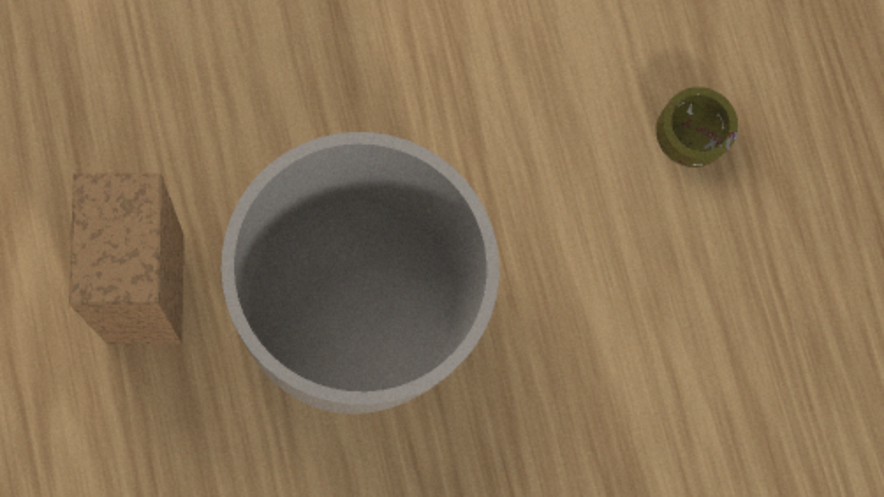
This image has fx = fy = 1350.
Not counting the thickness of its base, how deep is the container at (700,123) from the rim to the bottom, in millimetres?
about 10 mm
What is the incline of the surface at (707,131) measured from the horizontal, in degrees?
about 0°
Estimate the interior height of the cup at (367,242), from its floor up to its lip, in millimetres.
about 67 mm
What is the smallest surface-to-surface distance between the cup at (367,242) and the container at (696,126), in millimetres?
about 95 mm
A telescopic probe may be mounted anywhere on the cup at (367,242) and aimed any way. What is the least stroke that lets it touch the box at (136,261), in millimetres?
about 19 mm
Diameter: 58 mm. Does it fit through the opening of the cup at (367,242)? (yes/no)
yes
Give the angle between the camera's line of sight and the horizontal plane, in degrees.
about 76°
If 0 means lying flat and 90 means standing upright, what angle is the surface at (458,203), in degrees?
about 87°
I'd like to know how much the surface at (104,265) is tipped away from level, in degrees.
about 0°
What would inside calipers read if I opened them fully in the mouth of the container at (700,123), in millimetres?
about 24 mm
